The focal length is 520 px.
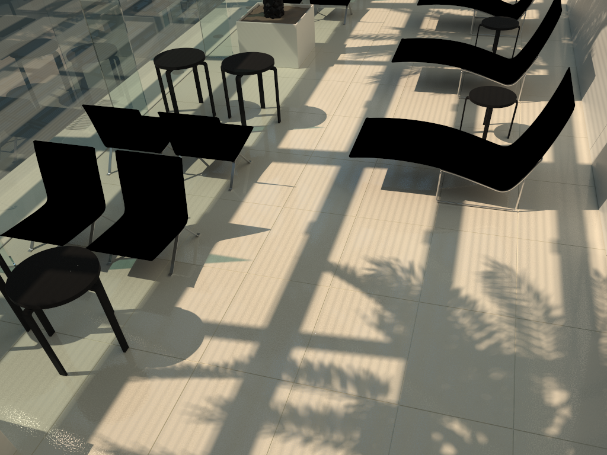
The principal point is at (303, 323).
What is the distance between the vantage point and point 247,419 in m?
3.84

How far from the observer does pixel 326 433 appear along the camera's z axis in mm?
3733

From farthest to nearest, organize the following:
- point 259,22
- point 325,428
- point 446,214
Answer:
1. point 259,22
2. point 446,214
3. point 325,428

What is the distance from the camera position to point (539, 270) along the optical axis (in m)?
4.82

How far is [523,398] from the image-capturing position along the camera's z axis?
3.86 m

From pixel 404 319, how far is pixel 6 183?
168 inches

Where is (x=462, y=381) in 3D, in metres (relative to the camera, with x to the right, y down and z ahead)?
(1.23, 0.45, 4.00)

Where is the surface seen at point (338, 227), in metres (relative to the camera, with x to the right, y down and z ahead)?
(0.37, -1.01, 5.41)

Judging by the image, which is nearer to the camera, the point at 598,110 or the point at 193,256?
the point at 193,256

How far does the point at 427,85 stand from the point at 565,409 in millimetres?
5739

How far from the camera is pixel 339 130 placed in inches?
270

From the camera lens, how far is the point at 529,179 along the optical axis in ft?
19.3

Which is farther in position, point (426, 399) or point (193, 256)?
point (193, 256)

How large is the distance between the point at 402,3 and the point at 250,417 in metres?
9.99

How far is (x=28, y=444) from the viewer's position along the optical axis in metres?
3.78

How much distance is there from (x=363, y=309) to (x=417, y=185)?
2.09 metres

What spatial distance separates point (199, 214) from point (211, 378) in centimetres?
229

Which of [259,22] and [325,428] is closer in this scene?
[325,428]

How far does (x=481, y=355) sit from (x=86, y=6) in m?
5.76

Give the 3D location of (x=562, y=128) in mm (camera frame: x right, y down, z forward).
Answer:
(2366, -1787, 4725)

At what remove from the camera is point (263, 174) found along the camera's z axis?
20.3 feet

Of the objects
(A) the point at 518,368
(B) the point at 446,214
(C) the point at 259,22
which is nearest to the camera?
(A) the point at 518,368

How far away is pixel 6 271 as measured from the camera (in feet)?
15.4
